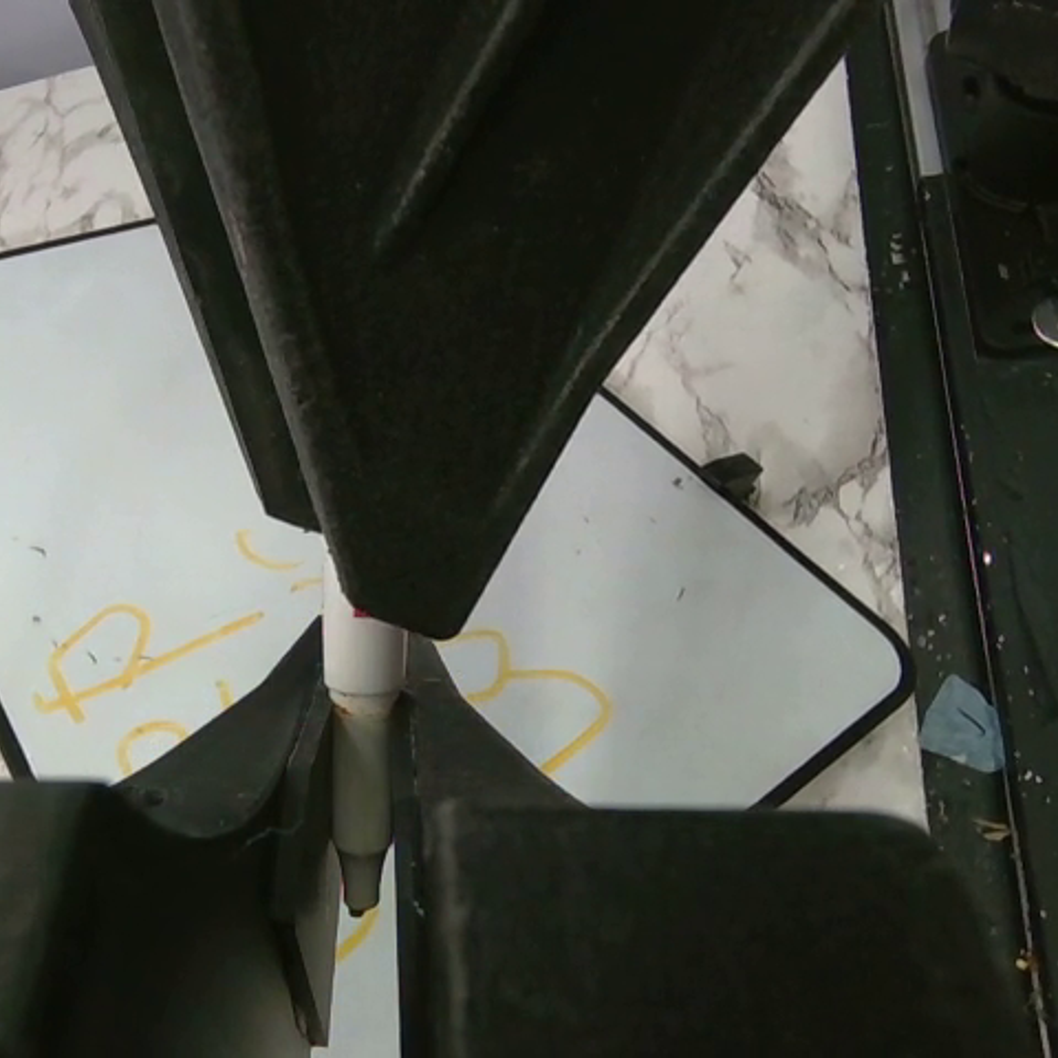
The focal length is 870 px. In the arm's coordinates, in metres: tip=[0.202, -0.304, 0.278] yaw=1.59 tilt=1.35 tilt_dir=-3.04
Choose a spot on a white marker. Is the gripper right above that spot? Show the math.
White marker: at (364, 651)
Going straight down, the gripper lands at: (601, 837)
Gap right in the image: about 0.017 m (as if seen from straight overhead; perspective puts the point's pixel left of the landing spot)
Gap up in the image: about -0.016 m (as if seen from straight overhead; perspective puts the point's pixel above the landing spot)
Image right, in the arm's axes = (cos(yaw), sin(yaw)) = (cos(1.59), sin(1.59)) = (-0.019, 1.000)
Image up, in the arm's axes = (-sin(yaw), cos(yaw)) = (-1.000, -0.019)
Move = gap right * image right + gap up * image up = 0.017 * (-0.019, 1.000) + (-0.016) * (-1.000, -0.019) = (0.016, 0.017) m
New position = tip + move = (0.202, -0.304) + (0.016, 0.017) = (0.218, -0.287) m
Distance to move = sqrt(0.016^2 + 0.017^2) = 0.023 m
Lined up (within 0.02 m)? 0.023 >= 0.02, so no
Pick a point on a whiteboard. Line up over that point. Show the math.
Whiteboard: at (653, 649)
Going straight down, the gripper lands at: (601, 837)
Gap right in the image: about 0.036 m
Gap up in the image: about 0.055 m
Image right, in the arm's axes = (cos(yaw), sin(yaw)) = (cos(1.59), sin(1.59)) = (-0.019, 1.000)
Image up, in the arm's axes = (-sin(yaw), cos(yaw)) = (-1.000, -0.019)
Move = gap right * image right + gap up * image up = 0.036 * (-0.019, 1.000) + 0.055 * (-1.000, -0.019) = (-0.056, 0.035) m
New position = tip + move = (0.202, -0.304) + (-0.056, 0.035) = (0.146, -0.269) m
Distance to move = sqrt((-0.056)^2 + 0.035^2) = 0.066 m
Lined up before the move (within 0.02 m)? 0.066 >= 0.02, so no
